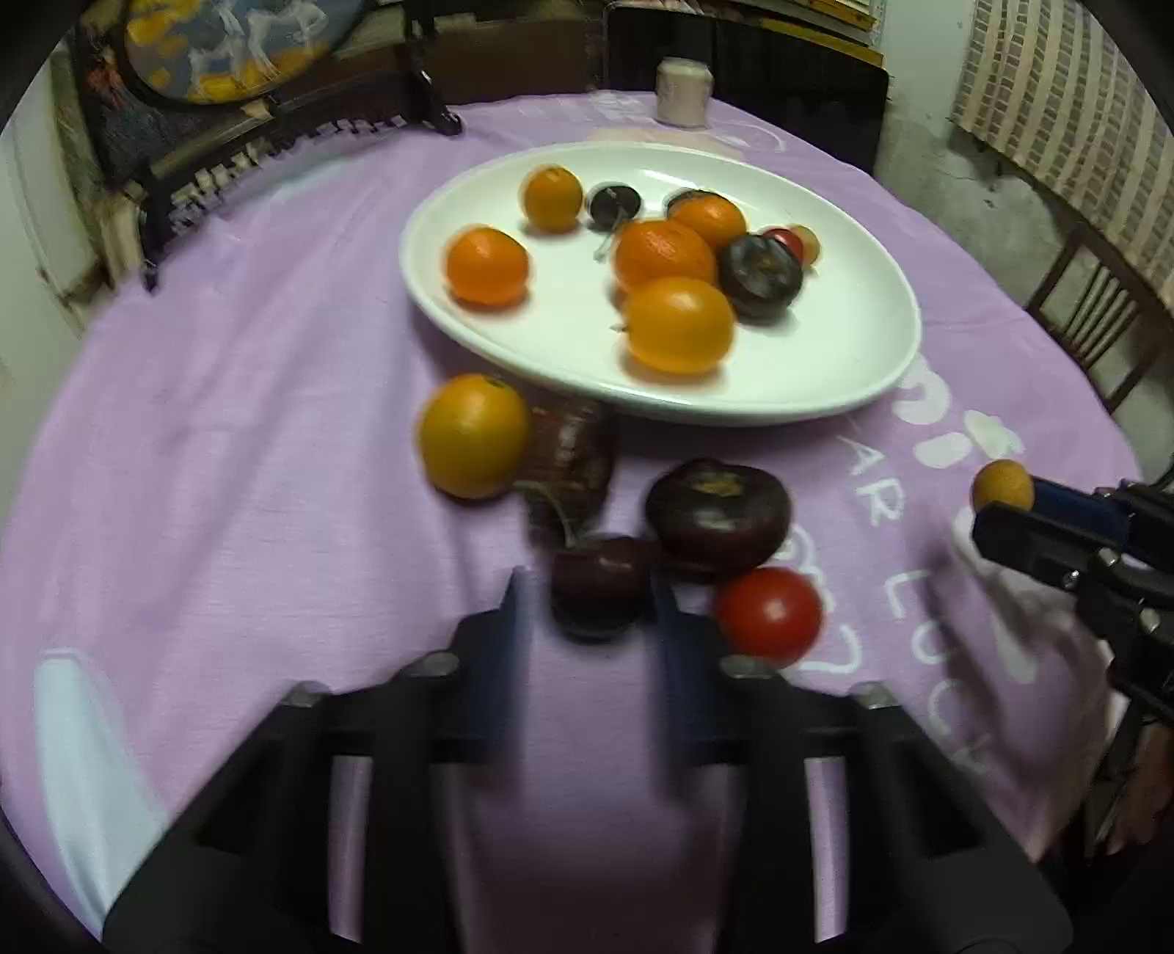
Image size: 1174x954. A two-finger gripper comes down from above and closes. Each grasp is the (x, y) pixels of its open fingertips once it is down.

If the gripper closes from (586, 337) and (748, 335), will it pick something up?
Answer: Yes

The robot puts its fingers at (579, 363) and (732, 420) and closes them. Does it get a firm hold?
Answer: No

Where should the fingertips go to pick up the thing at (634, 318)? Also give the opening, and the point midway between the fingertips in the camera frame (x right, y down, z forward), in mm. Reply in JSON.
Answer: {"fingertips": [[605, 327], [746, 377]], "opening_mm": 58, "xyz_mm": [33, -44, 165]}

